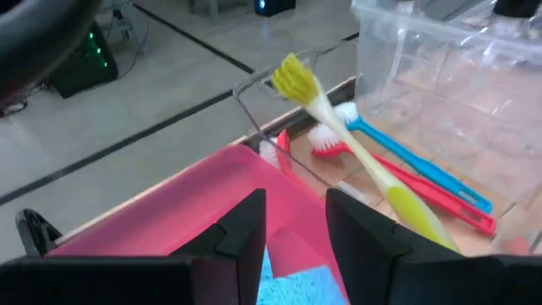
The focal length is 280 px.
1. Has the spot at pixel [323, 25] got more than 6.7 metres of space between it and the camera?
nope
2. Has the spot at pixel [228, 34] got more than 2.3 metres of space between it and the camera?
yep
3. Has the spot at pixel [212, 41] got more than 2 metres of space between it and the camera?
yep
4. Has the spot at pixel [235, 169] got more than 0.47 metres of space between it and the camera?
nope
